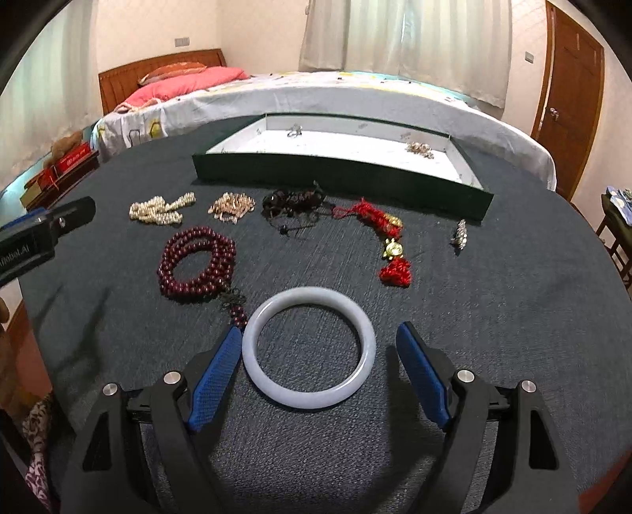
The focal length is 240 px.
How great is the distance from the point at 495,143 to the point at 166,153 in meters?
0.77

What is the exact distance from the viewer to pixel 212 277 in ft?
0.49

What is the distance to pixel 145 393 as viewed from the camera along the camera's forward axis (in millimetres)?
62

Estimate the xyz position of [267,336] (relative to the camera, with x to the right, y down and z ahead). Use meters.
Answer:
(-0.029, 0.040, 0.129)

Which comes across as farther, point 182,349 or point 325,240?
point 325,240

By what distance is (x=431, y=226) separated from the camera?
0.20 m

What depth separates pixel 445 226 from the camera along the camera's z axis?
7.87 inches

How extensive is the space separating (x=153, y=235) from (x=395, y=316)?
218mm

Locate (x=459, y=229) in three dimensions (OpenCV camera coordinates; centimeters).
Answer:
(12.2, -3.1, 18.3)

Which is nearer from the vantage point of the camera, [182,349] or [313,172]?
[182,349]

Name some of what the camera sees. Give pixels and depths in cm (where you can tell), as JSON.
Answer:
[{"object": "pale white bangle", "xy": [312, 295]}, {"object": "rose-gold chain", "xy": [233, 206]}, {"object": "green tray", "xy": [340, 178], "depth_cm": 22.1}, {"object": "red tassel charm", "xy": [379, 222], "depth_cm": 18.6}, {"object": "silver brooch", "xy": [460, 235], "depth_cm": 17.8}, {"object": "pearl necklace", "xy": [160, 210]}]

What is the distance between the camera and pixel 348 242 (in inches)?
7.16

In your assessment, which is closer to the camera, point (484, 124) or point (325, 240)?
point (325, 240)

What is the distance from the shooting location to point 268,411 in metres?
0.10

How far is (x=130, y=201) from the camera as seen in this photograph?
9.48 inches

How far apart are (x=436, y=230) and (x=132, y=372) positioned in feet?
0.83

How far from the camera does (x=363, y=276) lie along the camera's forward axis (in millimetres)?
159

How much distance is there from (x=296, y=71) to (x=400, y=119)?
174.0 centimetres
